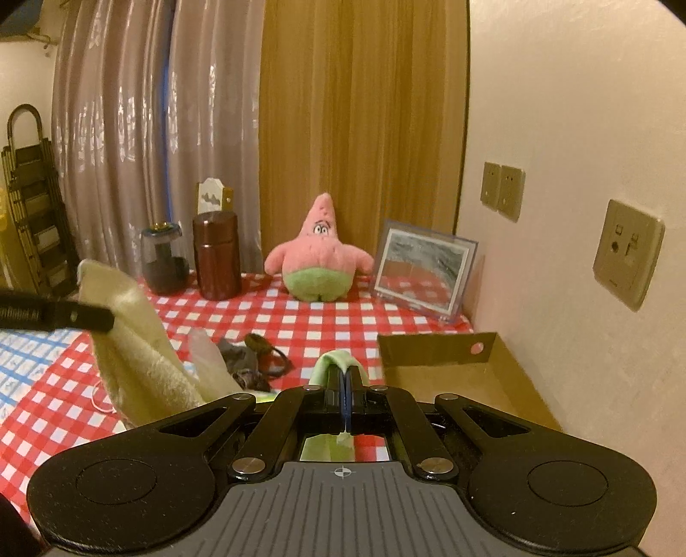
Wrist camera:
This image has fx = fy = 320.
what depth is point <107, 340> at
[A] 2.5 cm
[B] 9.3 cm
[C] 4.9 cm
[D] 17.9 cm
D
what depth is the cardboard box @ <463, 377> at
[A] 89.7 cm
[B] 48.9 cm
B
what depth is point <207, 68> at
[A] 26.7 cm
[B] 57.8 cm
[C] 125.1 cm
C
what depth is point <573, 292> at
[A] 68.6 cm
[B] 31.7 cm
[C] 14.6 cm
B
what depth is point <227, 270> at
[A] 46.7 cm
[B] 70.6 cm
B
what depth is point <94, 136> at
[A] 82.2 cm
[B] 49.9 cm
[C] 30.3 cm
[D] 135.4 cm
D
